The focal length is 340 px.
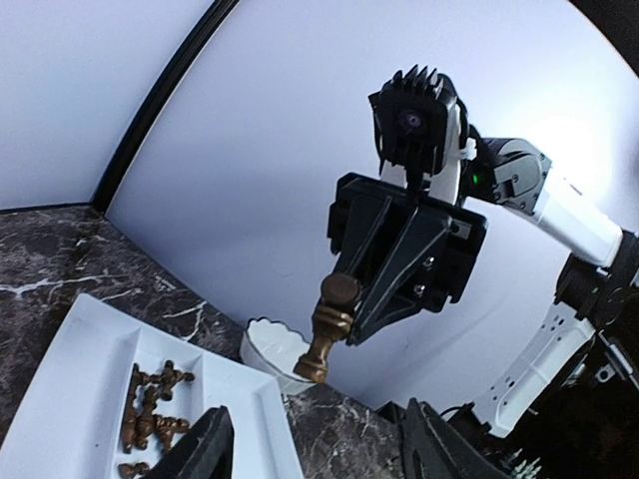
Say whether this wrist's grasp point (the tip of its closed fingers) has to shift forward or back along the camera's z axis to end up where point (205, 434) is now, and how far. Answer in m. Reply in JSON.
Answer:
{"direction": "back", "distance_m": 0.019}

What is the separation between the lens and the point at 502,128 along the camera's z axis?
1.748 ft

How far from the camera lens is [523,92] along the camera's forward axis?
0.516 metres

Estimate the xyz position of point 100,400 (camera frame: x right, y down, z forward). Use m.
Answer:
(-0.198, 0.150, 0.256)

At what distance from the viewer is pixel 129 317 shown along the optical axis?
340mm

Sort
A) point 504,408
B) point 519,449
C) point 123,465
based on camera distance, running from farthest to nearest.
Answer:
point 519,449
point 504,408
point 123,465

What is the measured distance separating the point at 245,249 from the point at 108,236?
0.819 feet

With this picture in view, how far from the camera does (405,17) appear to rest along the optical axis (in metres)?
0.527

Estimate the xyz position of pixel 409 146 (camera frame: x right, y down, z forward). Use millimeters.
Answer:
(52, -49, 170)

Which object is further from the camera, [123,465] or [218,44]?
[218,44]

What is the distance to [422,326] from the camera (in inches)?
23.77

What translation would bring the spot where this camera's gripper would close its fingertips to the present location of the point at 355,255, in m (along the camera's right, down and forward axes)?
(0.021, -0.046, 0.083)

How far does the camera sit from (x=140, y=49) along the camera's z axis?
46.9 cm

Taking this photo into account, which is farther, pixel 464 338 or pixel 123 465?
pixel 464 338

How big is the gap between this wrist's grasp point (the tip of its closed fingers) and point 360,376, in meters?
0.582

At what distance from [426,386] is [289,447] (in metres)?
0.396

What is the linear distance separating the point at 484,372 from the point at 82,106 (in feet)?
2.906

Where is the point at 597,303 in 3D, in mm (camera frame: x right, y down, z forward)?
(356, 78, 317)

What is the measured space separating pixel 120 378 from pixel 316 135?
0.481m

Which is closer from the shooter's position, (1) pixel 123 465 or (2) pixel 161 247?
(1) pixel 123 465

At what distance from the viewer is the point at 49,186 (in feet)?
1.517

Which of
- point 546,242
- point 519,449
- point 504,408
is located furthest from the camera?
point 519,449

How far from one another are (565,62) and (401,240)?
2.184ft

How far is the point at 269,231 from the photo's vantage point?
2.004 feet

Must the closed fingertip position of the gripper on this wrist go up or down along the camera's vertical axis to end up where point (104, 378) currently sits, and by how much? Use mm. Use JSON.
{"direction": "down", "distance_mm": 84}

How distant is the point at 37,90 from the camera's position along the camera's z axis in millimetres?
329
